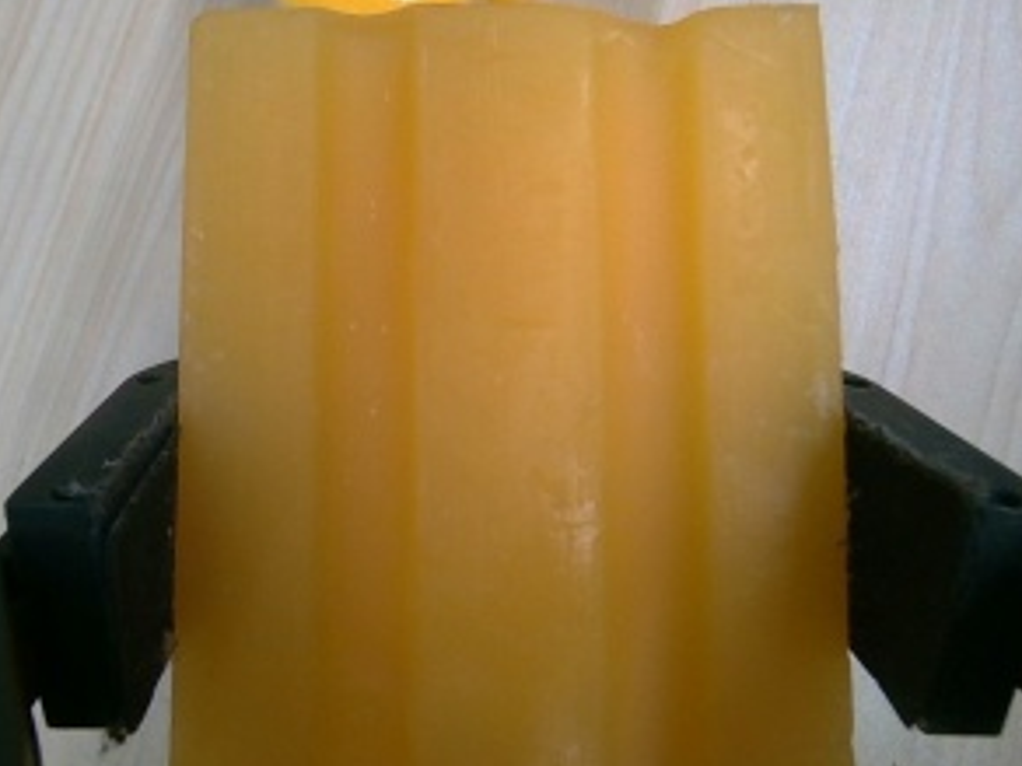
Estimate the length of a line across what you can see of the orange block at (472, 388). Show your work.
Actual size ≈ 6.7 cm
Edge pixels: (183, 388), (841, 388)
Size in the image = 841 − 183 = 658 px
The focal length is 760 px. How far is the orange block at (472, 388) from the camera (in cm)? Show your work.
Distance from the camera = focal length × actual size / size in the image = 760 × 6.7 / 658 = 7.7 cm
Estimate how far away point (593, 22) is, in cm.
7.8
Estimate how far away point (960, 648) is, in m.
0.07
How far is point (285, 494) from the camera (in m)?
0.08
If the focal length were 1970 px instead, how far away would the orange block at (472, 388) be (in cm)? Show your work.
Distance from the camera = focal length × actual size / size in the image = 1970 × 6.7 / 658 = 20.1 cm
